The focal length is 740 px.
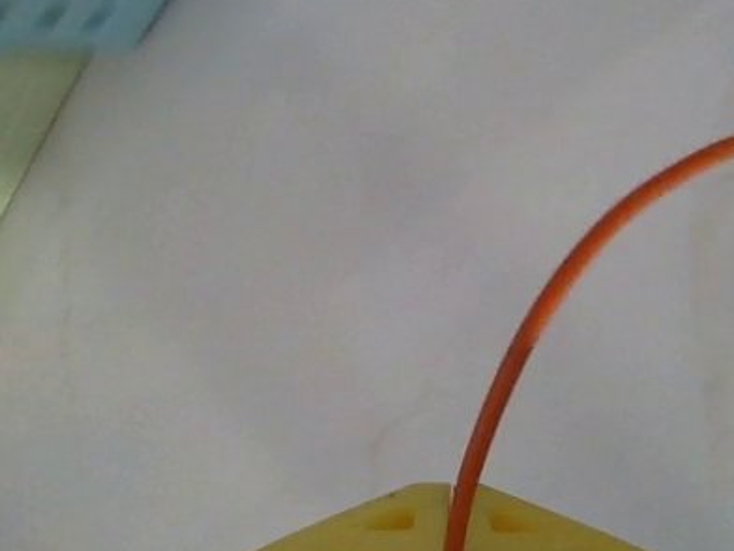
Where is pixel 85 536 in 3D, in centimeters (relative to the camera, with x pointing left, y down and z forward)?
(12.5, 11.7, 34.7)

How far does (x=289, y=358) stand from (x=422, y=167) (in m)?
0.083

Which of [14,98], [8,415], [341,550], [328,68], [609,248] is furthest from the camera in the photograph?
[8,415]

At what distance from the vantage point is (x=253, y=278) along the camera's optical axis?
250 mm

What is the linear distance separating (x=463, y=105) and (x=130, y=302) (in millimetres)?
165

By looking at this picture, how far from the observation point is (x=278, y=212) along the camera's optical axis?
0.779 ft

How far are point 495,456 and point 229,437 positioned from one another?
0.359ft

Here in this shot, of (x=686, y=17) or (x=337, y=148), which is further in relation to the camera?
(x=337, y=148)

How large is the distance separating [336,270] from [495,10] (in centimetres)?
9.0

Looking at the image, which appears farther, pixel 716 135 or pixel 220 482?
pixel 220 482

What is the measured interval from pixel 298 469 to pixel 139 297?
3.66 inches

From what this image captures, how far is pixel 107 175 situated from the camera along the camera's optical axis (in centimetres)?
28.9

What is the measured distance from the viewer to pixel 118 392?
31.0cm

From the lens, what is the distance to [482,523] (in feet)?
0.258

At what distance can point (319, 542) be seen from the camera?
7.6 cm

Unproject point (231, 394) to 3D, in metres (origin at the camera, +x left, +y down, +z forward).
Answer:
(0.047, 0.042, 0.267)

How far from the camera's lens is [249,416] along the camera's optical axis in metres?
0.263

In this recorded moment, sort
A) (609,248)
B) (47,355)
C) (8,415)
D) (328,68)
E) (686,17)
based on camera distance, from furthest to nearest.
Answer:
1. (8,415)
2. (47,355)
3. (328,68)
4. (609,248)
5. (686,17)

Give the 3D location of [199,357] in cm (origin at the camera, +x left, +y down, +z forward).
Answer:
(6.0, 2.9, 27.4)

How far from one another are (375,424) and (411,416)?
0.048 feet

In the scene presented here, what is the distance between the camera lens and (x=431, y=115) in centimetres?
19.6

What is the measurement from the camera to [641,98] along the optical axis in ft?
0.527

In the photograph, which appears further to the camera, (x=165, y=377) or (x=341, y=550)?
(x=165, y=377)
